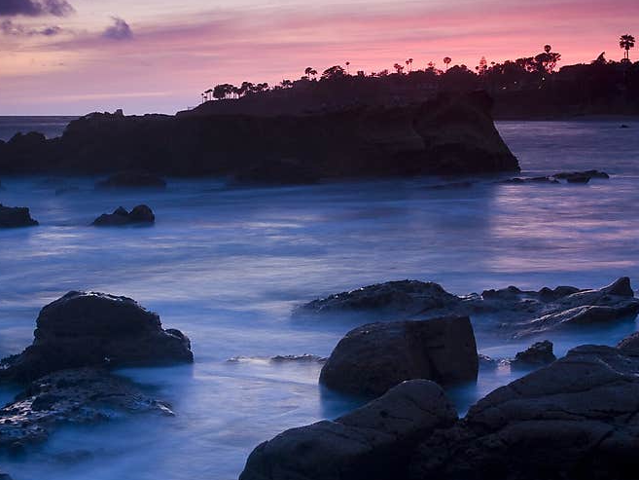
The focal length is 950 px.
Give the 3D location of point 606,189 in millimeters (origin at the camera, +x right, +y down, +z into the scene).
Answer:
(8808, -1549, 29236)

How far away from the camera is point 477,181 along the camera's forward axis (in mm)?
31551

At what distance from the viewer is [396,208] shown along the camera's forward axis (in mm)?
24508

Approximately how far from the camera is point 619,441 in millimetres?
4668

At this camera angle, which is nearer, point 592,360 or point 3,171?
point 592,360

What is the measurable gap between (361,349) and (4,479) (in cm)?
267

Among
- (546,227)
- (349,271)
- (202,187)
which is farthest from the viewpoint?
(202,187)

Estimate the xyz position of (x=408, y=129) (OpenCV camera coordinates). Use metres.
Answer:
(3.16, -3.91, 33.60)

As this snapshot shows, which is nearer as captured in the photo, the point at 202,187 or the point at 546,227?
the point at 546,227

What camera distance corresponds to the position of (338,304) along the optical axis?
10332 millimetres

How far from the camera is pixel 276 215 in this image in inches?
953

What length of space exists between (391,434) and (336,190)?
985 inches

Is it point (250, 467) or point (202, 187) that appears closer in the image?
point (250, 467)

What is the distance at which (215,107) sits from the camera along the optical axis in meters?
68.8

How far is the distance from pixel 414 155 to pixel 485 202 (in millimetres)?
7876

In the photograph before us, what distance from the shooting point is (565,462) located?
4754 mm

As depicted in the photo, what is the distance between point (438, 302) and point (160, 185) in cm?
2289

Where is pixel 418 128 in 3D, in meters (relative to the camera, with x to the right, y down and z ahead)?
(3.55, -4.00, 34.01)

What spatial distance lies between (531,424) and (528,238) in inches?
568

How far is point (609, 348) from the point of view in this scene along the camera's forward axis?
18.6 feet

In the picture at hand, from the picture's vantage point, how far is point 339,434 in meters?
4.85

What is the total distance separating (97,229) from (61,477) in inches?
624

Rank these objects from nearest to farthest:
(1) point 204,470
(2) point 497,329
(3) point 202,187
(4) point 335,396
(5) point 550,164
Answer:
1. (1) point 204,470
2. (4) point 335,396
3. (2) point 497,329
4. (3) point 202,187
5. (5) point 550,164
